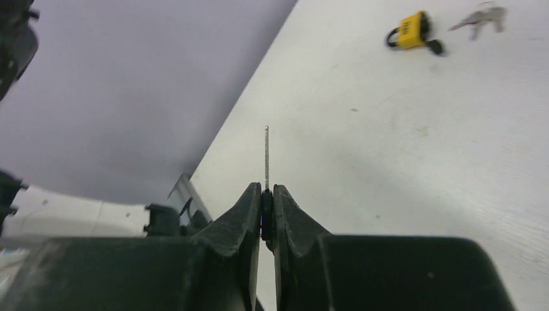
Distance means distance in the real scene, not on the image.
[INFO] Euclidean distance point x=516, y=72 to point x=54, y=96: 81.8 centimetres.
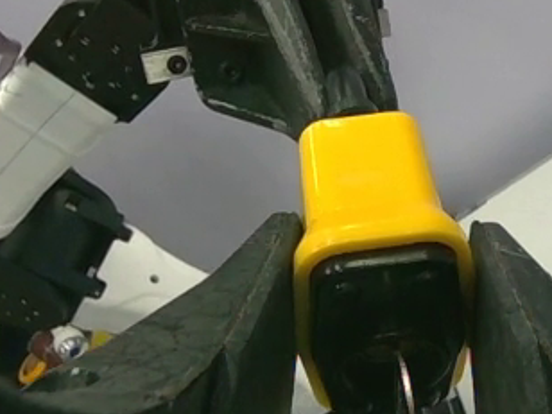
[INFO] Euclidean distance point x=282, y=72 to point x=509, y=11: 62.6 centimetres.
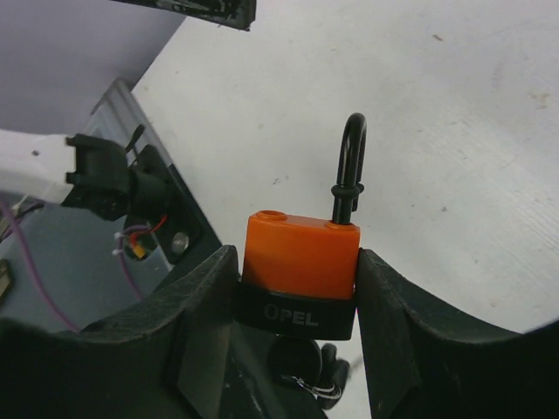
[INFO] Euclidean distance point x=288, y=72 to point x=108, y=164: 25.1 centimetres.
